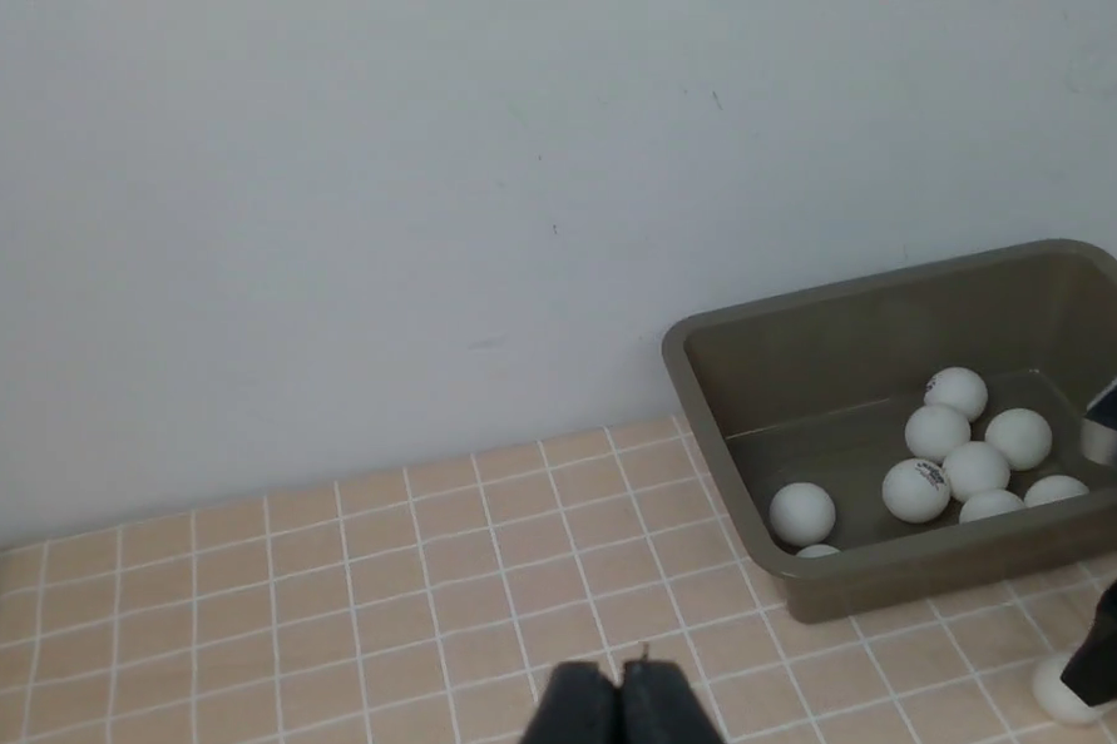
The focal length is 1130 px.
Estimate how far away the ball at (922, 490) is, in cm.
66.5
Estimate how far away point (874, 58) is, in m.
0.650
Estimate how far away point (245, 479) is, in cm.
79.1
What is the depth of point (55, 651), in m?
0.712
